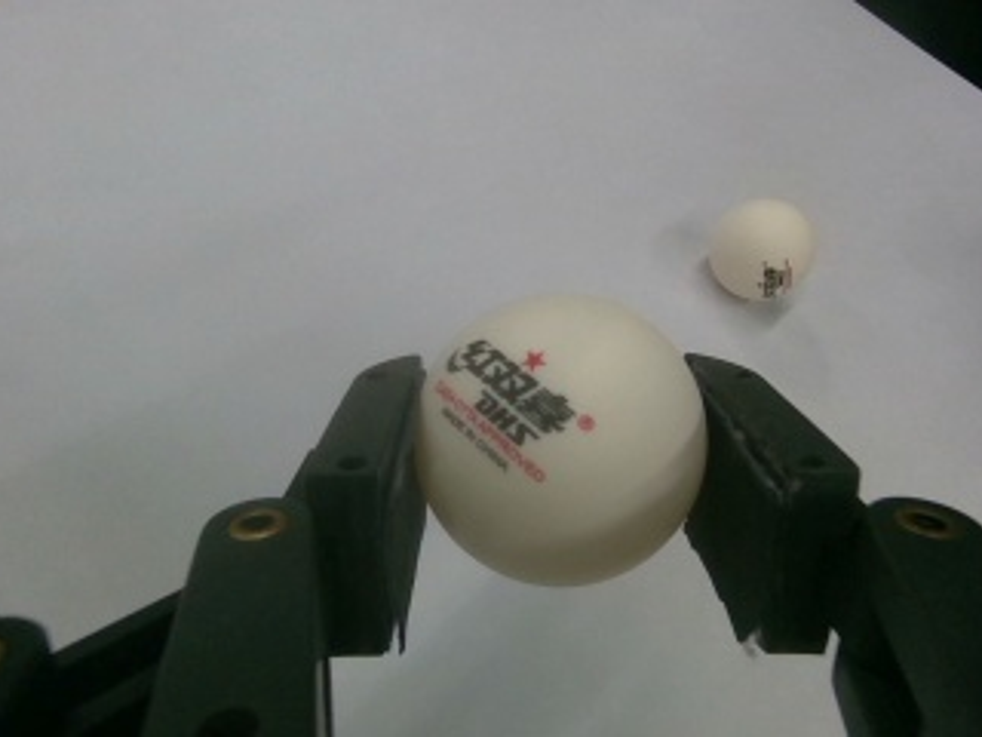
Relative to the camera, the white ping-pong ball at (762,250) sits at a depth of 25.0 centimeters.
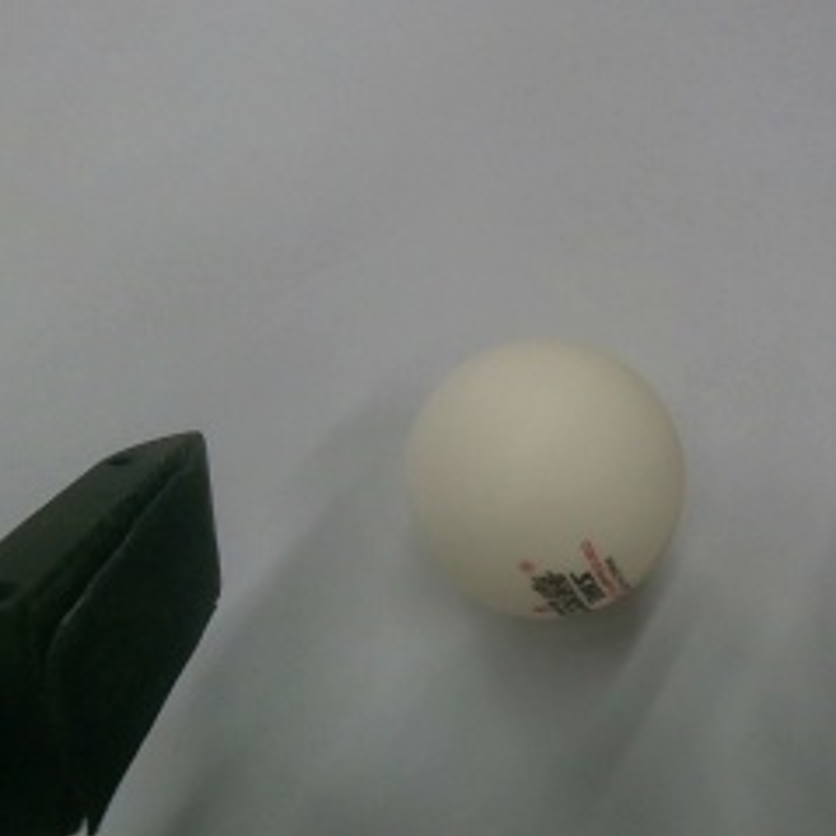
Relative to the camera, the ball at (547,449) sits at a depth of 9.4 centimeters.
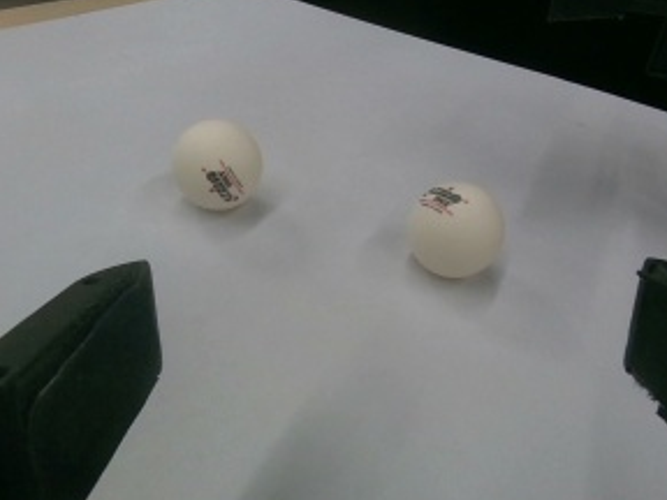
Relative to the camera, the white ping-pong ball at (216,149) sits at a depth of 20.9 centimeters.
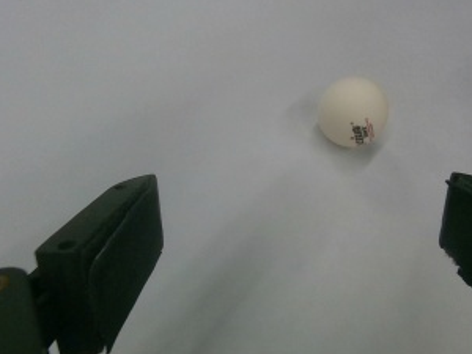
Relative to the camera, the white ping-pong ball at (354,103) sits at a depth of 18.1 centimeters.
